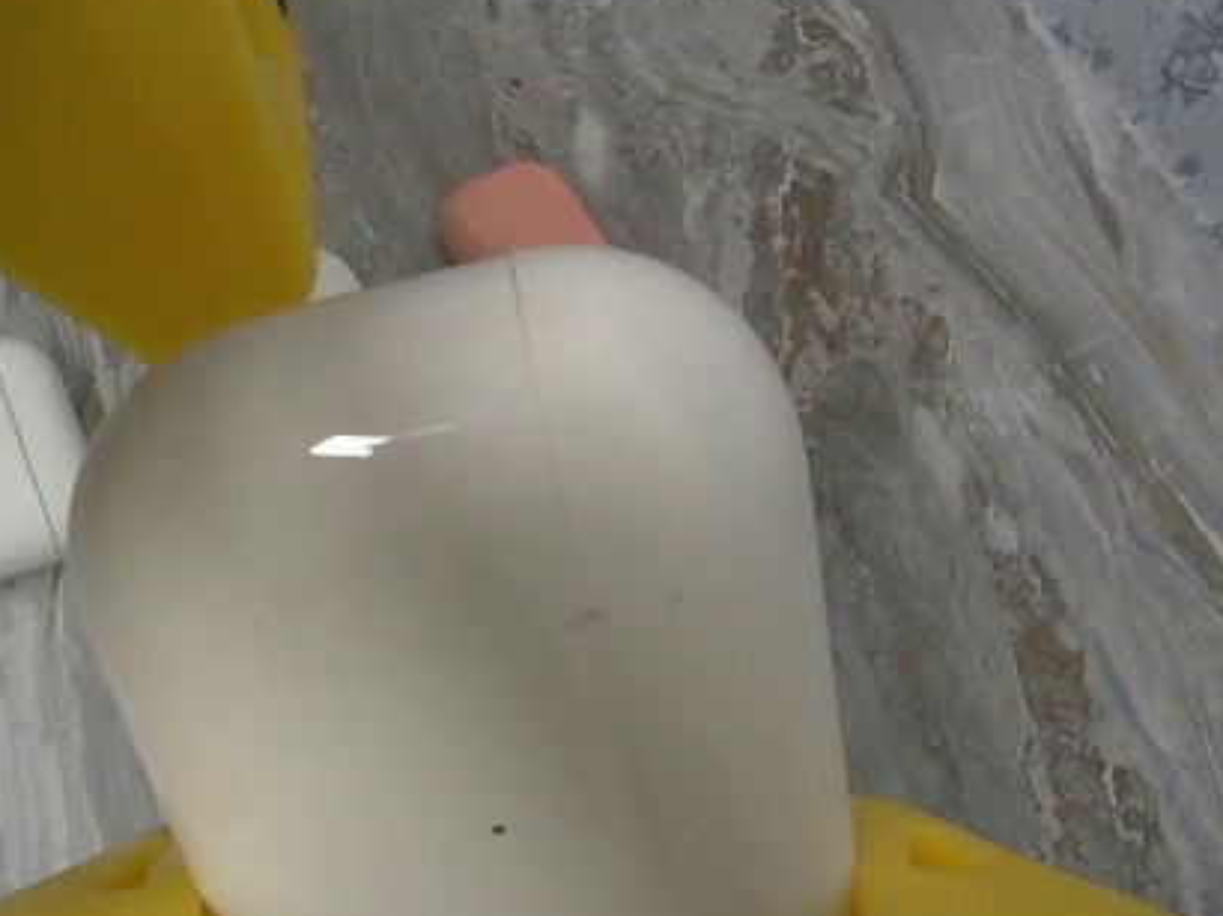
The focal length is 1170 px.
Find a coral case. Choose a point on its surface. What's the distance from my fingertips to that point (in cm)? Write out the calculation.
Where the fingertips would meet: at (534, 877), depth ≈ 9.4 cm
Coral case: at (523, 207), depth ≈ 35.3 cm
Ahead = object depth − fingertip depth = 35.3 − 9.4 = 25.9 cm
Right of the fingertips ≈ -0.1 cm
Down from the fingertips ≈ -10.4 cm
Total distance = √(ahead² + right² + down²) = √(25.9² + (-0.1)² + (-10.4)²) = 27.9 cm
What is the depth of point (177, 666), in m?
0.071
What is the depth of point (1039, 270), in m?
0.443
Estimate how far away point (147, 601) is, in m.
0.071
